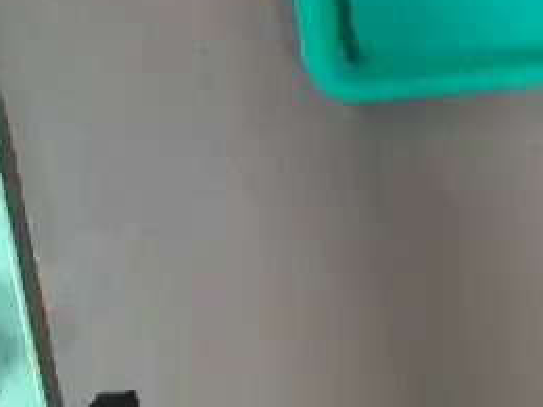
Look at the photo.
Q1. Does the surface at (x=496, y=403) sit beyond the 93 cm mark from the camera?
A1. Nope.

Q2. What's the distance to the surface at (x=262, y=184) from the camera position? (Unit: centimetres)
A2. 63.9

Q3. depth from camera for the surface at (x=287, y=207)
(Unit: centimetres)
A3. 64.0

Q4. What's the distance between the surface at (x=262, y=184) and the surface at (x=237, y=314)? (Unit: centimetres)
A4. 11.1

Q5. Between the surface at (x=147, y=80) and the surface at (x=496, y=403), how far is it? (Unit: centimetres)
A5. 37.4

